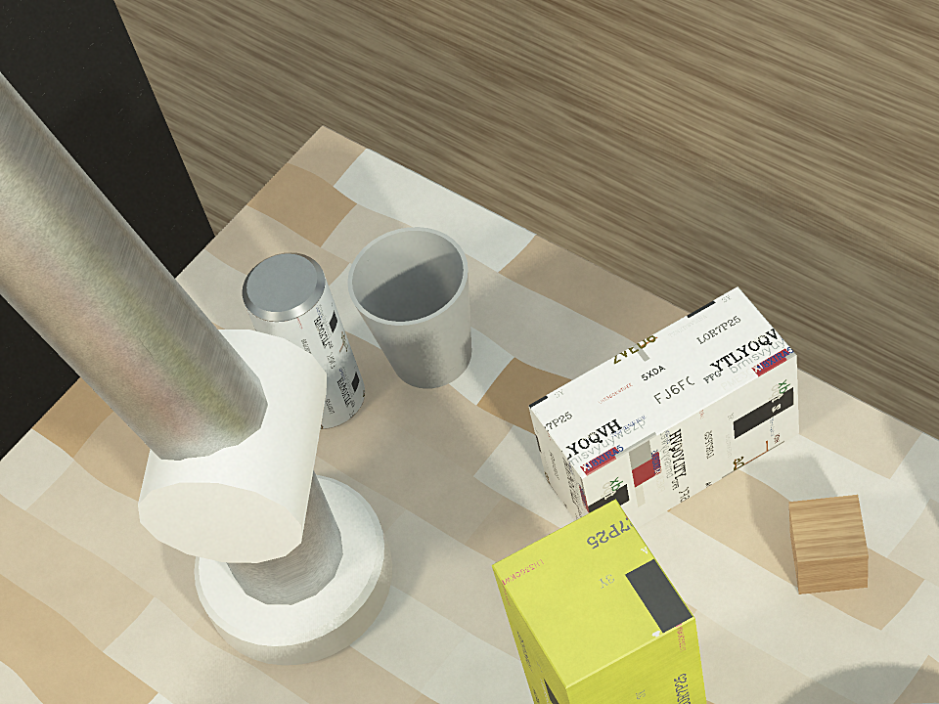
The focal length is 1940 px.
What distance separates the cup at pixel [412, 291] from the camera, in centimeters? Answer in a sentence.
The cup at pixel [412, 291] sits 131.1 centimeters from the camera.
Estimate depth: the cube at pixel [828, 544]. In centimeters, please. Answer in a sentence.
The estimated depth of the cube at pixel [828, 544] from the camera is 115.0 centimeters.
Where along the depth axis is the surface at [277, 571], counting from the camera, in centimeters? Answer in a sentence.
From the viewpoint of this photo, the surface at [277, 571] is 115.6 centimeters away.
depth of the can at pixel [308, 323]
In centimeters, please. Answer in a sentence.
The can at pixel [308, 323] has a depth from the camera of 120.5 centimeters.
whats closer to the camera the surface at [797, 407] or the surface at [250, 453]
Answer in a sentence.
The nearer to the camera, of the surface at [797, 407] and the surface at [250, 453], is the surface at [250, 453].
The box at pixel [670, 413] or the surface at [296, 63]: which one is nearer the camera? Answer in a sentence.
Between the box at pixel [670, 413] and the surface at [296, 63], the lens is nearest to the box at pixel [670, 413].
